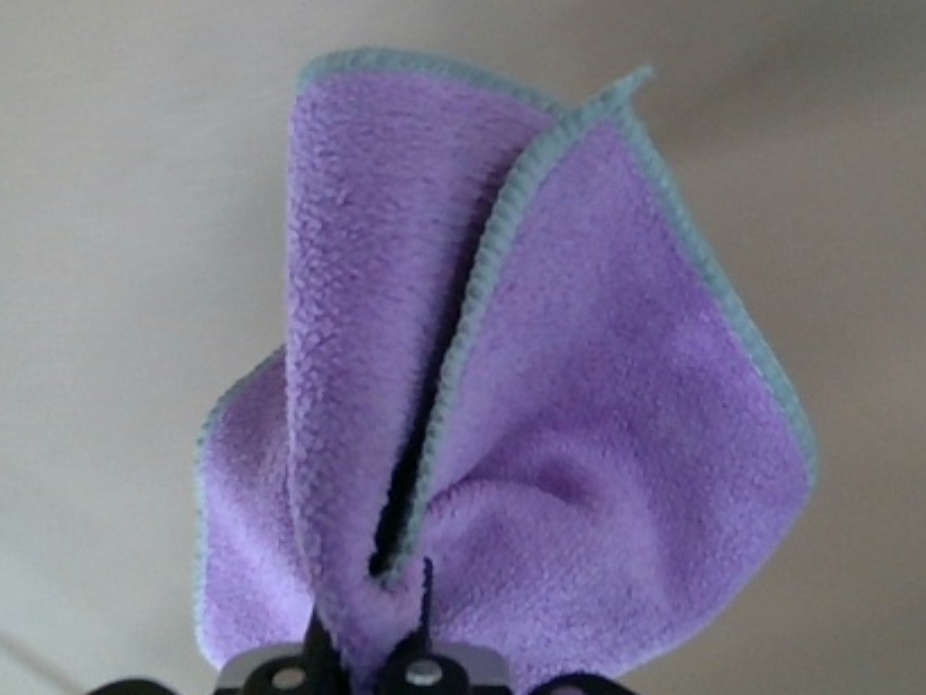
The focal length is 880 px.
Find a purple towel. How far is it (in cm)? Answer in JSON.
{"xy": [526, 390], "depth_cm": 16.1}
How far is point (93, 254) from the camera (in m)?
0.419
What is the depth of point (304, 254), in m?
0.140
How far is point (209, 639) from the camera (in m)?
0.178
